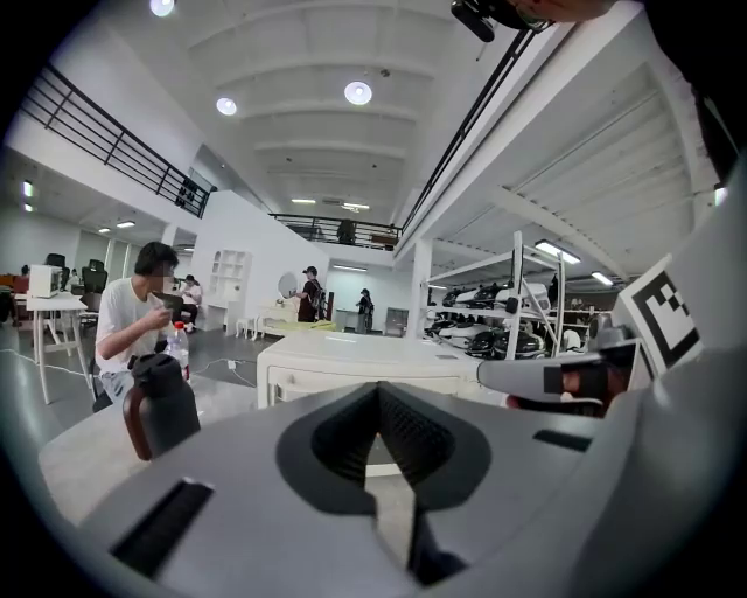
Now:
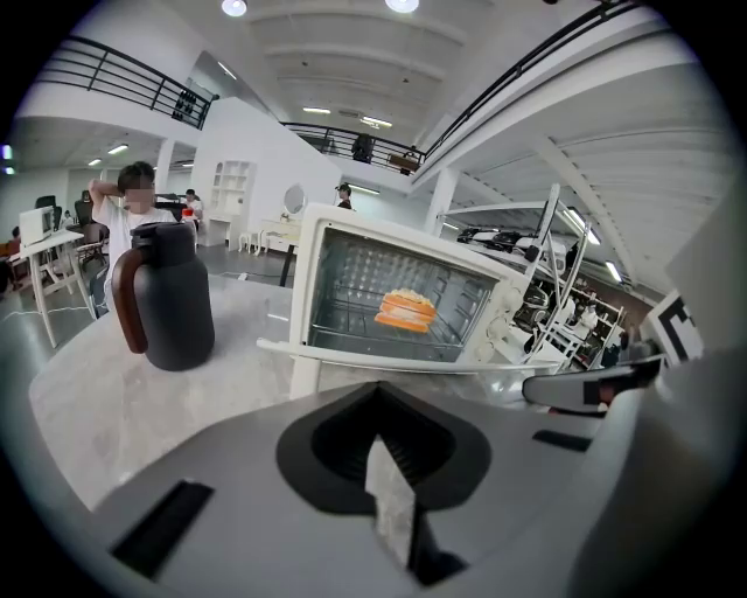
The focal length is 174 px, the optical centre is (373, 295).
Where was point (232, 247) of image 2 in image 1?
[230, 332]
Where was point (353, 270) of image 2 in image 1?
hidden
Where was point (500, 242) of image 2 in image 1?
[481, 299]
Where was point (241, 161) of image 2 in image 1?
[237, 251]
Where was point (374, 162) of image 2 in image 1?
[358, 244]
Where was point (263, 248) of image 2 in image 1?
[259, 333]
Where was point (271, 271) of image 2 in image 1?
hidden
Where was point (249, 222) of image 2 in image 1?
[245, 308]
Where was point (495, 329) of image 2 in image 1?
hidden
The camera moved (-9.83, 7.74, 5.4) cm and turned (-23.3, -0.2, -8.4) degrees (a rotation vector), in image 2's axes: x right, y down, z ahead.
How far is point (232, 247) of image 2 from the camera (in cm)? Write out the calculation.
Match in image 1: (230, 332)
Lens distortion: too large to triangulate
Depth by eye ~ 296.5 cm
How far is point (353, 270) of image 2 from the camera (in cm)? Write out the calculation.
Match in image 1: hidden, so can't triangulate
Depth by eye ~ 48.3 cm
